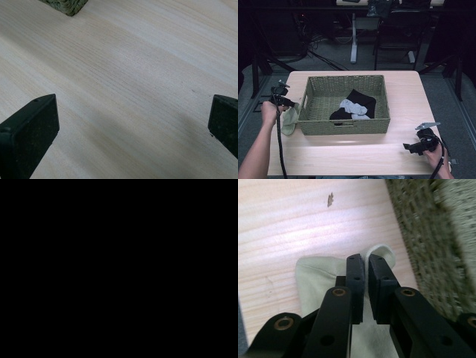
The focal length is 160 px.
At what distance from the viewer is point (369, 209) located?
0.578ft

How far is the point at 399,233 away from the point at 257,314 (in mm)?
167

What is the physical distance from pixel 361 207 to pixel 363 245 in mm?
42

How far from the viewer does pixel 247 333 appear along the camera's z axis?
5.98 inches

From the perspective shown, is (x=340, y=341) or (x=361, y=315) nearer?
(x=340, y=341)

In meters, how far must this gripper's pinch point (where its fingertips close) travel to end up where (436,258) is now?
0.062

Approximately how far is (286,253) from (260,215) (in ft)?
0.156

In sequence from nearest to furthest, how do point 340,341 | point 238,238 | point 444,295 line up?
1. point 340,341
2. point 444,295
3. point 238,238

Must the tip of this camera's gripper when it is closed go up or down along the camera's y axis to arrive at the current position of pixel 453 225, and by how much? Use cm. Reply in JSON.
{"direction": "up", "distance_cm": 3.1}

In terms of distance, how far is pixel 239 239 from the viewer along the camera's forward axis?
15.9cm

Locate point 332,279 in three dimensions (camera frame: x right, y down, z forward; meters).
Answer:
(-0.025, 0.011, 0.163)

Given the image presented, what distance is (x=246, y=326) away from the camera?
15.2 centimetres

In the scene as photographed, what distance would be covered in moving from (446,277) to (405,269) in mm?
51

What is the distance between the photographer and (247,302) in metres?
0.154

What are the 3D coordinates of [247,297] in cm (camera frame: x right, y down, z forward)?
(-10.7, 2.8, 15.5)

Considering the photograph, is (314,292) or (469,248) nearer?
(469,248)

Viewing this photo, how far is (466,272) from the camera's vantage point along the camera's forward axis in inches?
4.24

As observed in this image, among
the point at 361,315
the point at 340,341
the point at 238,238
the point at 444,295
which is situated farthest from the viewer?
the point at 238,238

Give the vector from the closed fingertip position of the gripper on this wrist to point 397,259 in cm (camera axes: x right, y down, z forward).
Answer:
(3.6, -1.2, 6.2)

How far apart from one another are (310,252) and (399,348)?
0.414 feet

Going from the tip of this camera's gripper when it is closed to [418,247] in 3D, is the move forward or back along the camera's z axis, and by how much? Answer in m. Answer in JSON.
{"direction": "forward", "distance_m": 0.040}

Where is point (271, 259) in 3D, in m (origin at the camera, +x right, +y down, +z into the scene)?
(-0.087, -0.009, 0.161)

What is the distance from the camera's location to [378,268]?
0.310 ft

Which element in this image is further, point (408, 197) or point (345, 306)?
point (408, 197)

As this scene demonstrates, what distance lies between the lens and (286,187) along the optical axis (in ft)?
0.556

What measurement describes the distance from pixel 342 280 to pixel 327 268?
70mm

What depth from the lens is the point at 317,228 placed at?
0.169m
